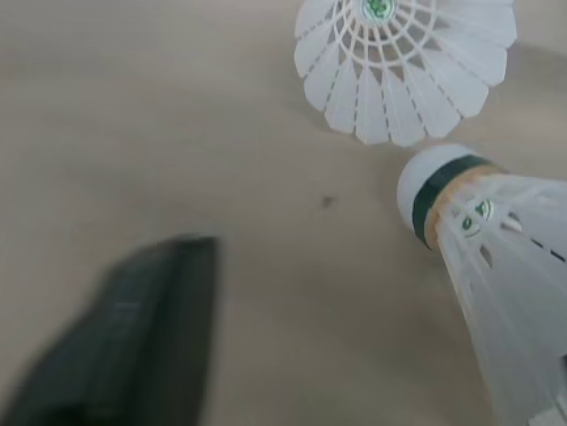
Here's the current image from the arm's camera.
> Give me the range from the camera to the surface at (215,277). A rough figure will do. Reply in plain English.
The distance between the lens and the surface at (215,277) is 0.10 m.
> What's the z-distance of the surface at (548,240) from the camera? A rough figure will do. Reply in plain English.
The camera is separated from the surface at (548,240) by 0.09 m.
> Find the distance between the surface at (401,354) and the surface at (511,171). A rough figure will do. Reply in plain English.
As the crow flies, the surface at (401,354) to the surface at (511,171) is 0.07 m.
> Determine whether the surface at (511,171) is positioned at a distance of less than 0.23 m from the camera. Reply YES or NO.
YES
> What distance separates the surface at (470,403) from the surface at (338,228)? A rough figure will do. Reply in plain English.
The estimated distance from the surface at (338,228) to the surface at (470,403) is 0.06 m.
